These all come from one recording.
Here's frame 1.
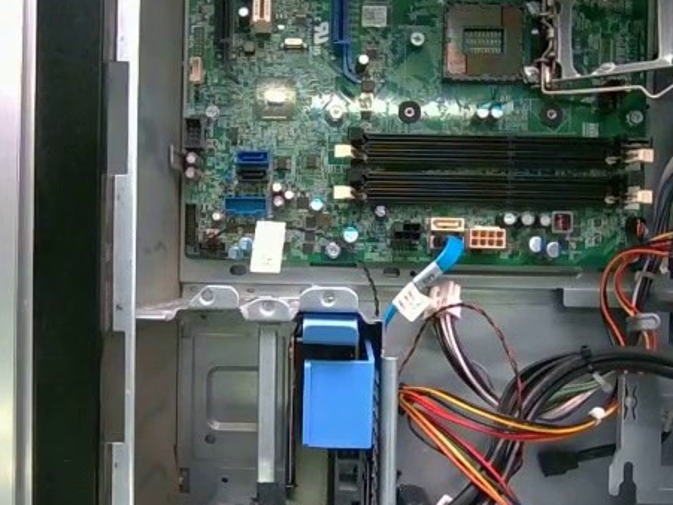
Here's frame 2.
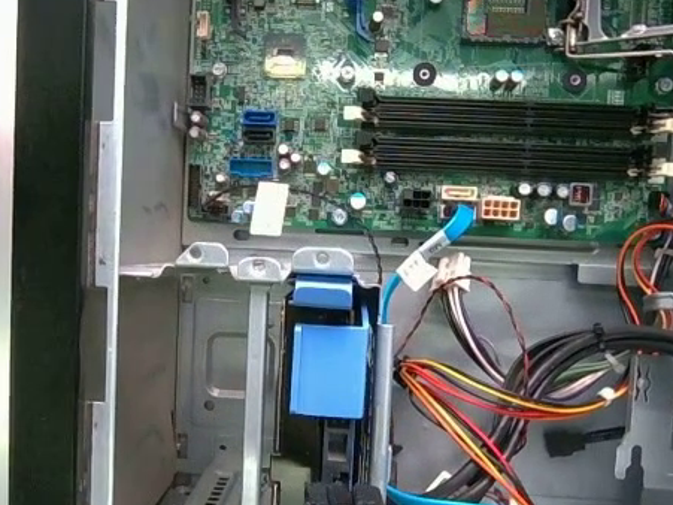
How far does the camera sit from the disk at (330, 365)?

It's 16.6 centimeters away.

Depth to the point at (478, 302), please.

Somewhere near 31.6 centimeters.

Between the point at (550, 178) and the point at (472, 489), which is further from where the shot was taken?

I think the point at (550, 178).

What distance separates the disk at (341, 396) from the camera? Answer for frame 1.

Looks like 17.4 centimeters.

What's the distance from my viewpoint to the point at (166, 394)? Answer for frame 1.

Depth: 29.6 centimeters.

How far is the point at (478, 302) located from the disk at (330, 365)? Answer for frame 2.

About 16.8 centimeters apart.

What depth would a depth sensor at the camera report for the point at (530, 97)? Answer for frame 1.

32.2 centimeters or so.

